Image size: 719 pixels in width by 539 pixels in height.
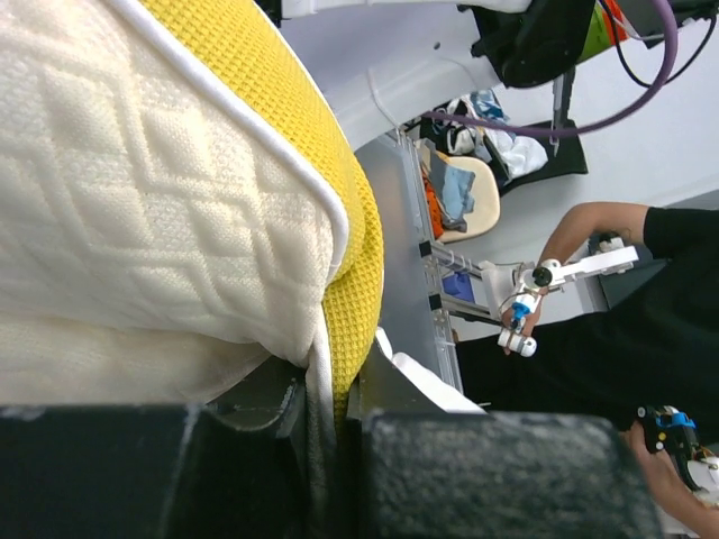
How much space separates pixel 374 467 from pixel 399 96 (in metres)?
0.422

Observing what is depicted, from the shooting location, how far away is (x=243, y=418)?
6.8 cm

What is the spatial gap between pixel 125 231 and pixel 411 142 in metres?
1.066

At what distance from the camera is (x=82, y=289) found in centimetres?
8.9

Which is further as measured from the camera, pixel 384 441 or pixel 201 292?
pixel 201 292

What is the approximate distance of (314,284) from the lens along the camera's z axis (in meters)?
0.084

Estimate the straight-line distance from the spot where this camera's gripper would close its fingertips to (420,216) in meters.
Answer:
0.871

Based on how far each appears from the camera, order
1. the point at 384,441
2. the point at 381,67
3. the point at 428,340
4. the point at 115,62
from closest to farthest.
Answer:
the point at 384,441 < the point at 115,62 < the point at 381,67 < the point at 428,340

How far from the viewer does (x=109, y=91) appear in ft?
0.216

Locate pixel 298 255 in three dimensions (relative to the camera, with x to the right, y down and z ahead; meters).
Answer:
(-0.011, -0.003, 0.081)

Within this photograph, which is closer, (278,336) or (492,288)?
(278,336)

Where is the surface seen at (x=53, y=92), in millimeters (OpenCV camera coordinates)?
(-45, -27, 65)

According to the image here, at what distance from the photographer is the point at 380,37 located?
0.715 meters

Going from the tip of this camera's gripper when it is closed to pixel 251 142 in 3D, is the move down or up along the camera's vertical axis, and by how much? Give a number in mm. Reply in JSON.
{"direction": "up", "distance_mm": 39}

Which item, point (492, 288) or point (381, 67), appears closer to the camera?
point (381, 67)

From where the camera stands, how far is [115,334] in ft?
0.360

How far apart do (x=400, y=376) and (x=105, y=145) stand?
0.068 metres

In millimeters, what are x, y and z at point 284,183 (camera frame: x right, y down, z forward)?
(-13, -16, 77)

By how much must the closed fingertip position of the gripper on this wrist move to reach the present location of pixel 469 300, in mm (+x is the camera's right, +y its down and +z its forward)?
(264, 43, 874)

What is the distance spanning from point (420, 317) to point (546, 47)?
57.7 centimetres

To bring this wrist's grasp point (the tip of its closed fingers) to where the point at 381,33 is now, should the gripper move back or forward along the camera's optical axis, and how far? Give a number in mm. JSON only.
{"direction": "forward", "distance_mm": 556}

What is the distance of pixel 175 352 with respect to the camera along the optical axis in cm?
11.2

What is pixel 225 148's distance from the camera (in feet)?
0.237

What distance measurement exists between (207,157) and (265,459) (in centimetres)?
4.8

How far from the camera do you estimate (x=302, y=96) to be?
0.278 feet

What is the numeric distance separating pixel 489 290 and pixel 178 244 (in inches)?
43.07

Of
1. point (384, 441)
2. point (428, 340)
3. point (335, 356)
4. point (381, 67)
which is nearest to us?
point (384, 441)
